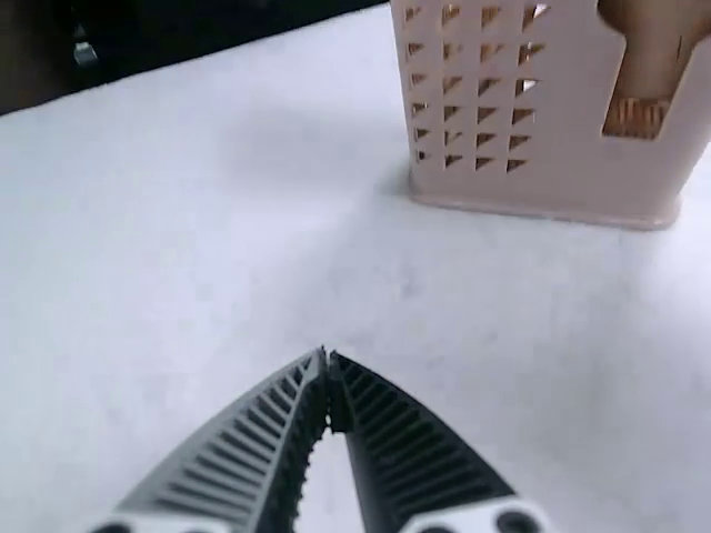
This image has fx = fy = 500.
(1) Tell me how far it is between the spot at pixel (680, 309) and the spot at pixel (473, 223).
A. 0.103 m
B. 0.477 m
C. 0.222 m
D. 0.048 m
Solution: A.
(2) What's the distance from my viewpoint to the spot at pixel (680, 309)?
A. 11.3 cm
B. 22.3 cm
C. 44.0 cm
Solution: B.
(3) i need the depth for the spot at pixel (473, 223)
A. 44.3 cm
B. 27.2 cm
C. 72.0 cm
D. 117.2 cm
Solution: B.
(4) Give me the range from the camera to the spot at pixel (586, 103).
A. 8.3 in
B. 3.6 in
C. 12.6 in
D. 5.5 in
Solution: A.
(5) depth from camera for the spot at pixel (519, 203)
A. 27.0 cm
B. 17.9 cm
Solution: A.
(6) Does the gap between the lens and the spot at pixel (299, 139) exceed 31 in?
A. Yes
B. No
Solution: B.
